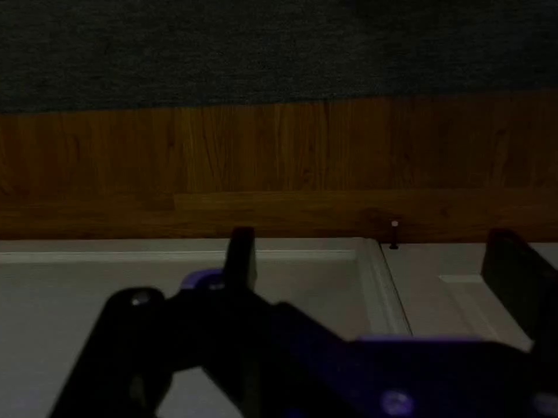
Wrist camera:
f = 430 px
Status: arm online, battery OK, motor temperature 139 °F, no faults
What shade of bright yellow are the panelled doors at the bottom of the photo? They're not yellow; they're pale grey or off-white.
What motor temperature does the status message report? The status message reports a motor temperature of 139 °F.
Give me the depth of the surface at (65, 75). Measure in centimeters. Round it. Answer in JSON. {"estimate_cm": 118}
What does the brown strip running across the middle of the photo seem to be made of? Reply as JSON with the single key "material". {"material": "wood"}
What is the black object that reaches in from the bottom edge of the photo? It is the gripper that the camera is mounted on.
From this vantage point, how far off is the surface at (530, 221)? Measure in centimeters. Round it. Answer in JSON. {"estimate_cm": 118}
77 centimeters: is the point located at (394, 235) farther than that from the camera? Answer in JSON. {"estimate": true}
